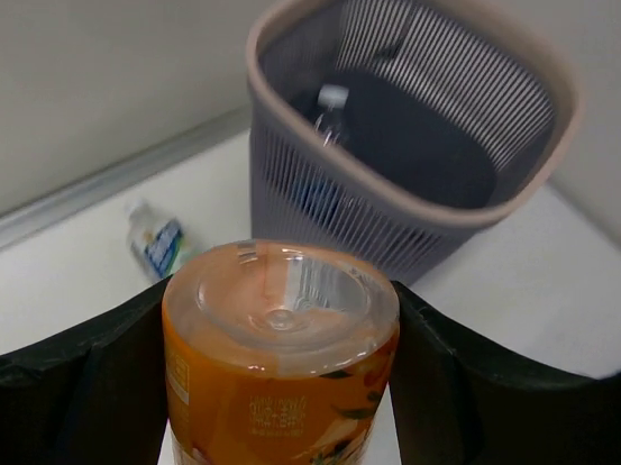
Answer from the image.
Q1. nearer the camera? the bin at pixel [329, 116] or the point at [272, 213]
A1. the point at [272, 213]

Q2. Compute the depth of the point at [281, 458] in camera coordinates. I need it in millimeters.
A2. approximately 97 millimeters

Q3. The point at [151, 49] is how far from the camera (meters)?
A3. approximately 0.516 meters

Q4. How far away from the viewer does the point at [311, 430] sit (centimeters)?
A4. approximately 9.5 centimeters

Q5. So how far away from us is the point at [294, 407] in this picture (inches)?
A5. approximately 3.6 inches

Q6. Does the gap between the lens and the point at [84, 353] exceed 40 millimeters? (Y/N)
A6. Y

